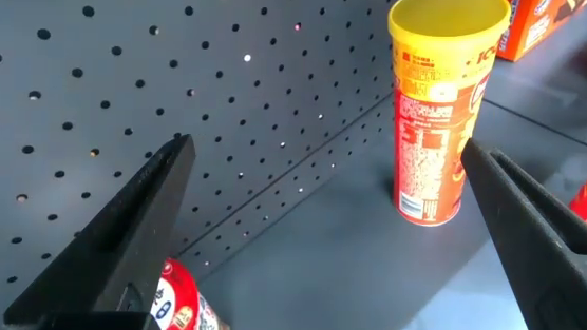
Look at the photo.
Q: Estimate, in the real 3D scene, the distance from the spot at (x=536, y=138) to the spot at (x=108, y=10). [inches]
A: 17.2 inches.
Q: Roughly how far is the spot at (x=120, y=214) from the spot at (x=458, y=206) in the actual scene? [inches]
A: 12.7 inches.
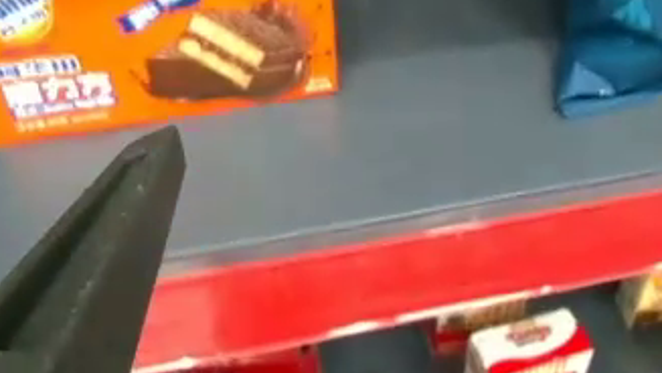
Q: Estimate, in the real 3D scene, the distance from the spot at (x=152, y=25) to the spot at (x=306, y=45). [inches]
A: 3.1 inches.
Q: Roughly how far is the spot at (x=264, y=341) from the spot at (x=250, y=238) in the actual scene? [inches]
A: 1.9 inches.
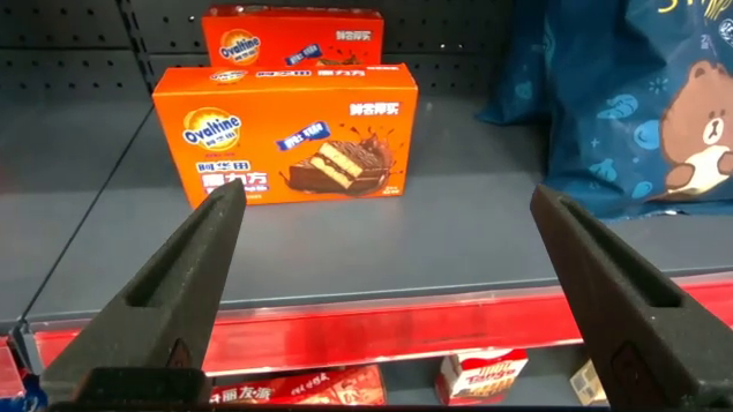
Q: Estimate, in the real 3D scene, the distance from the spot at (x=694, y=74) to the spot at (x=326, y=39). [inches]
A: 12.2 inches.
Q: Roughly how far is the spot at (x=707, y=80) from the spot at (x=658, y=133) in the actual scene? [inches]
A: 1.8 inches.
